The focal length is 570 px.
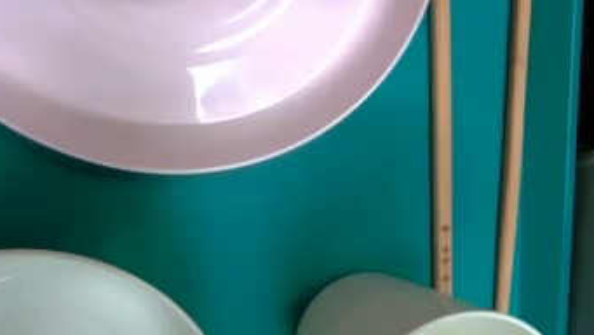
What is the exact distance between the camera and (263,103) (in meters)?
0.214

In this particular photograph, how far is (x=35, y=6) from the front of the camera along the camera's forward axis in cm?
19.6

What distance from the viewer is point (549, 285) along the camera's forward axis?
24.3 centimetres

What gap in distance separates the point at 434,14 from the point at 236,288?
13.3 cm

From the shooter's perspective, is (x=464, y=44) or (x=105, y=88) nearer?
(x=105, y=88)

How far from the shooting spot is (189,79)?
209 millimetres

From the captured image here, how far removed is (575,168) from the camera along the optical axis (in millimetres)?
243

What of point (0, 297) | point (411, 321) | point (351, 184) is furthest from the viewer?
point (351, 184)

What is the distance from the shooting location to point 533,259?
0.246 meters

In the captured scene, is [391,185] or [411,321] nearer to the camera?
[411,321]

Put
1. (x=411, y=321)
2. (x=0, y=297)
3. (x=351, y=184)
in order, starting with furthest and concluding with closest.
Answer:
(x=351, y=184), (x=0, y=297), (x=411, y=321)

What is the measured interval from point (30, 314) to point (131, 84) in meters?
0.089

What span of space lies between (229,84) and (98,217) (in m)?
0.068

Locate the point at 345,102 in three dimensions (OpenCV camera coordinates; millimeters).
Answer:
(18, -23, 207)

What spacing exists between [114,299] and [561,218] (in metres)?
0.186

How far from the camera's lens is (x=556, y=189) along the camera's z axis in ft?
0.783

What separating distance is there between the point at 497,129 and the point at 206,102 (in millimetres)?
123

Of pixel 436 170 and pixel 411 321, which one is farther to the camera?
pixel 436 170

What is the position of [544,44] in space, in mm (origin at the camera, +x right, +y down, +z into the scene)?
(104, -51, 236)

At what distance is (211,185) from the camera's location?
21.7 centimetres

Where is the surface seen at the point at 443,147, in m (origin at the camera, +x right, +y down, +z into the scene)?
(0.060, -0.008, 0.231)

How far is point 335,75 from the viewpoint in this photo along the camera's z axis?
8.44 inches

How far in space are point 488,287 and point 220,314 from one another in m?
0.119
